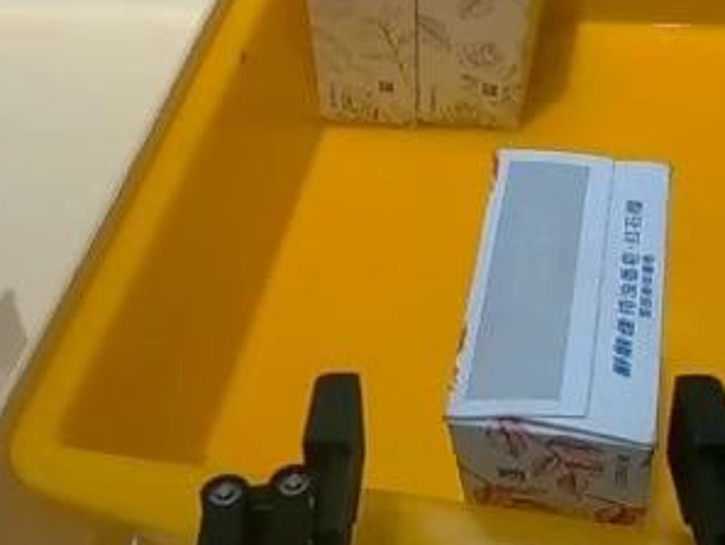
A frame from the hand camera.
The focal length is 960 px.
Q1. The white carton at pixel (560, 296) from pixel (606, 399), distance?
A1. It's about 0.020 meters.

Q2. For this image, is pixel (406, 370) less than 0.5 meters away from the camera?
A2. yes

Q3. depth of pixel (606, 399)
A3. It's 0.158 meters away.

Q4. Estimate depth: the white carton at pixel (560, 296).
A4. Close to 0.167 meters.

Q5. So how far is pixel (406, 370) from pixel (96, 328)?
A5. I get 0.096 meters.

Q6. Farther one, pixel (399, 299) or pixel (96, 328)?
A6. Pixel (399, 299) is the more distant one.

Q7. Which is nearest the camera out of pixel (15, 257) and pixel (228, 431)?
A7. Pixel (228, 431) is nearer the lens.

